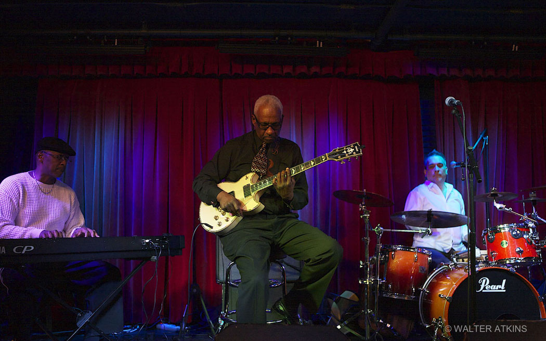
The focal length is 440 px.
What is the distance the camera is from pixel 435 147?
5.81 metres

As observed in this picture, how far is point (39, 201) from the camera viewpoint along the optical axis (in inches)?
164

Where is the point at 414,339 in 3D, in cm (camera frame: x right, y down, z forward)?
(136, 163, 421)

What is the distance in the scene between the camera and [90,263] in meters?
3.98

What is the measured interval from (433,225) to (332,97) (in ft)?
7.15

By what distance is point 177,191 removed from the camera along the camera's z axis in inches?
209

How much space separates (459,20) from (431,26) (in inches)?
12.6

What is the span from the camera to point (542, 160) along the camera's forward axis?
573 cm

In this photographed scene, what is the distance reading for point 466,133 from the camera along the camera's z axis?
5.59 meters

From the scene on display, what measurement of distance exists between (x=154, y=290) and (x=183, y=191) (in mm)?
1203

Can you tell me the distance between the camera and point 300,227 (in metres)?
3.69

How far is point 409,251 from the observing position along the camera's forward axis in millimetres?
4191

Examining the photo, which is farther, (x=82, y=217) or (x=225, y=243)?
(x=82, y=217)

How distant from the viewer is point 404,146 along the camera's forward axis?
18.5ft

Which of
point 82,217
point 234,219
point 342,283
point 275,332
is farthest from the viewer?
point 342,283

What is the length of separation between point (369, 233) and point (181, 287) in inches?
93.7

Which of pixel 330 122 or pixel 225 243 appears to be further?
pixel 330 122

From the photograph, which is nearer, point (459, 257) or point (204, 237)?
point (459, 257)

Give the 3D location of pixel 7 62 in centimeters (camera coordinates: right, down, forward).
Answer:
(-322, -131, 530)

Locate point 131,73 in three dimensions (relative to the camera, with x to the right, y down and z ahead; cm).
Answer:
(-173, -120, 536)

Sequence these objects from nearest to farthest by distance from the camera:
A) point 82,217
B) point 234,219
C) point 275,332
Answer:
point 275,332 < point 234,219 < point 82,217

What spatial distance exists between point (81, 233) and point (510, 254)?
388 cm

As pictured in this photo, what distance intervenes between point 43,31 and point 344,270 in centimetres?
458
